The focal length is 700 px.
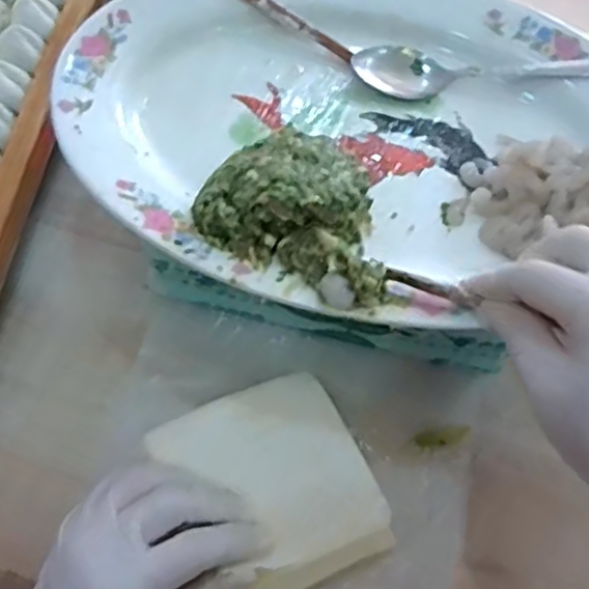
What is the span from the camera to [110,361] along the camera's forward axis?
1.403 ft

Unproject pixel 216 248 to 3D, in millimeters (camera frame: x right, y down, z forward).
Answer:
(-38, -23, 341)

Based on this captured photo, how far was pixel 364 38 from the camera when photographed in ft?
1.410

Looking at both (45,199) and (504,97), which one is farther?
(45,199)

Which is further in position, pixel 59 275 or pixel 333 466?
pixel 59 275

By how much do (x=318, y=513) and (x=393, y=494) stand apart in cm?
5.3

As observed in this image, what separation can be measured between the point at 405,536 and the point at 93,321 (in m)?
0.227

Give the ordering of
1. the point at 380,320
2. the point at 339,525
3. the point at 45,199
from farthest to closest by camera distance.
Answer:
the point at 45,199 → the point at 339,525 → the point at 380,320

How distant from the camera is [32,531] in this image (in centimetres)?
38.5

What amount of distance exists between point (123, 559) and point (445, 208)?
0.241 metres

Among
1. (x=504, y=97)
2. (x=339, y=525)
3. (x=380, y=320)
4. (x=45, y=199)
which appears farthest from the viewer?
(x=45, y=199)

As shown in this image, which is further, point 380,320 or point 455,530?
point 455,530

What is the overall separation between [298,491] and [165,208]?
0.538 ft

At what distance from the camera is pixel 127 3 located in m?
0.419

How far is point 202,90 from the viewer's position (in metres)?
0.413

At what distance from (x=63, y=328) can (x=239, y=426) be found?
0.136 metres

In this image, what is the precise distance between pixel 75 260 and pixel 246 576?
0.233m

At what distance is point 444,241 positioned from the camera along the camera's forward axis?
376mm

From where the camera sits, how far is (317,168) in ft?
1.132

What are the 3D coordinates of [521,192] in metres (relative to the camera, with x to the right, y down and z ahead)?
(0.123, -0.055, 0.376)

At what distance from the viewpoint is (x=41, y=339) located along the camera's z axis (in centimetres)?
43.4

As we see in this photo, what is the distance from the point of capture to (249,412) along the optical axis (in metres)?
0.390

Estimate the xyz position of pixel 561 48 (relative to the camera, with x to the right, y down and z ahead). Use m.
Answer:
(0.164, -0.152, 0.425)
